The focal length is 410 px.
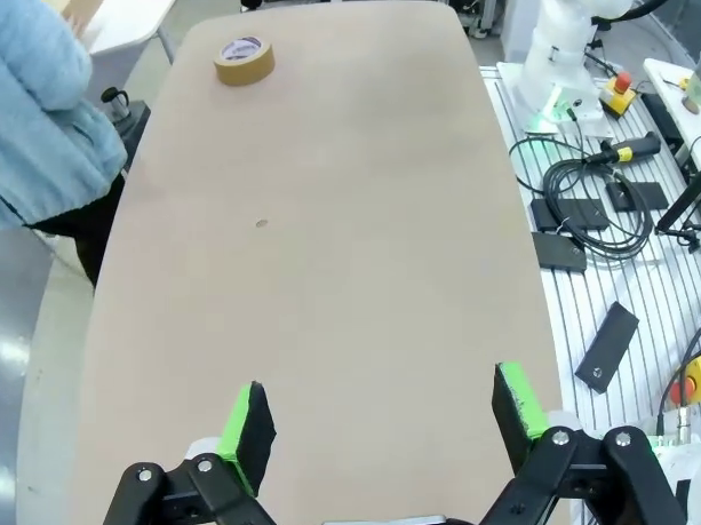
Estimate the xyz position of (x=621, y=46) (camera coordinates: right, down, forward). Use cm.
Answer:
(190.5, -151.9, 217.7)

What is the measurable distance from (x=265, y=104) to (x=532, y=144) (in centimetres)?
53.0

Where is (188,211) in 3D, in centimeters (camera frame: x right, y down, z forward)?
(-23.1, -7.3, 55.6)

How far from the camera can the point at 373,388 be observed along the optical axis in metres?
0.436

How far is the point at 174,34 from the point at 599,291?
287.2 centimetres

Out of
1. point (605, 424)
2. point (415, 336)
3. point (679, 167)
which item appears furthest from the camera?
point (679, 167)

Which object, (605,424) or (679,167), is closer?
(605,424)

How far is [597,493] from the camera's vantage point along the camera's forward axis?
0.082 meters

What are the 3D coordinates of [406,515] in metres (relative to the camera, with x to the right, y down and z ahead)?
(0.058, 0.262, 0.371)

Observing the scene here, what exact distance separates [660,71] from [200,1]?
3.028 metres

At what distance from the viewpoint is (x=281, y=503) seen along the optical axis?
15.06 inches

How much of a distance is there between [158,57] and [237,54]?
2107mm

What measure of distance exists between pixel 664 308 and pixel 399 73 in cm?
64.0

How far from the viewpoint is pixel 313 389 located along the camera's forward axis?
43.9 cm

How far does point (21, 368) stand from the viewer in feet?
4.396

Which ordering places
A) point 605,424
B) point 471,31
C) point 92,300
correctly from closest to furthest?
point 605,424 → point 92,300 → point 471,31

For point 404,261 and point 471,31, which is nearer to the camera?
point 404,261

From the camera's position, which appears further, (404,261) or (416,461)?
(404,261)

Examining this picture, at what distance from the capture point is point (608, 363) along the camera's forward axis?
547mm

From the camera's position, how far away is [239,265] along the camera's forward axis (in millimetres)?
512

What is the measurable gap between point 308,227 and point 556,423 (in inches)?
18.04

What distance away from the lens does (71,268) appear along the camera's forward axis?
1.543 m

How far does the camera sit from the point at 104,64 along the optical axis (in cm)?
221.0
